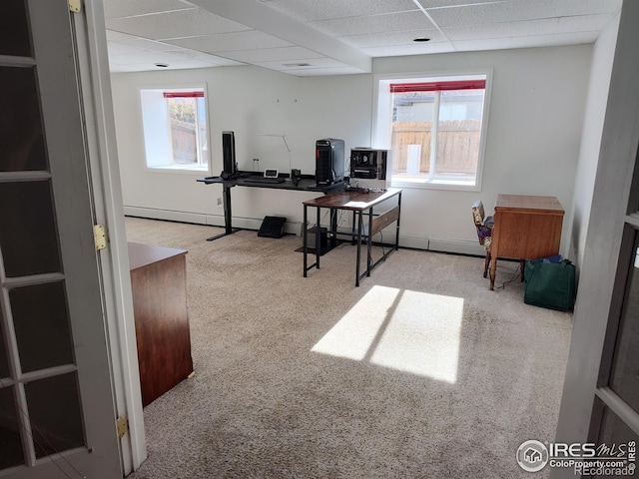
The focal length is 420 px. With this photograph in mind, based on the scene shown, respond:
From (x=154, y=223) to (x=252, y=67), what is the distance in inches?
112

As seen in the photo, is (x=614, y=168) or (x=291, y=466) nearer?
(x=614, y=168)

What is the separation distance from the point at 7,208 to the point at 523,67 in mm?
4774

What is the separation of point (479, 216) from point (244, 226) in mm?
3500

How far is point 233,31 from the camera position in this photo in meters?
3.16

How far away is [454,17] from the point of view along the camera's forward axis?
3.32 meters

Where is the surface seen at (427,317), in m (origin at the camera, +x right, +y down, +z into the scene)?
(0.88, 0.64, 3.45)

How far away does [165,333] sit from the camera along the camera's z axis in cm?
232

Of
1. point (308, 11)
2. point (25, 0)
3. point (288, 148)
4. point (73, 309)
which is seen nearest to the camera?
point (25, 0)

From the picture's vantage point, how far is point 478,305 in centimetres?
370

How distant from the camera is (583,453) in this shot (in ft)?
3.55

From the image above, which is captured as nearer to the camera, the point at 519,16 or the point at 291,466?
the point at 291,466

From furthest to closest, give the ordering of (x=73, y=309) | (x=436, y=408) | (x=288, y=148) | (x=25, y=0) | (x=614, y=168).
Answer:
(x=288, y=148), (x=436, y=408), (x=73, y=309), (x=25, y=0), (x=614, y=168)

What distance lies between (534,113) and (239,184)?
138 inches

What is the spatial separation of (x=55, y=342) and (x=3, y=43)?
1.02m

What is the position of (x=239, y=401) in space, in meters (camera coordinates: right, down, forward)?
(-0.45, 0.90, 2.35)

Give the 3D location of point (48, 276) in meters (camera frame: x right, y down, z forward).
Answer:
(-0.95, 0.13, 1.49)

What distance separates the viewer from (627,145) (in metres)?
0.93

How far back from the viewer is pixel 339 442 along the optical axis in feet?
6.72

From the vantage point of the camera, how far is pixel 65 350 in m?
1.57

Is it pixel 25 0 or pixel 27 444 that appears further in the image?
pixel 27 444

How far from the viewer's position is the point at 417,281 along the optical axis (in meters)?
4.27

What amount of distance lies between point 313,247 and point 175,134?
3.32 metres
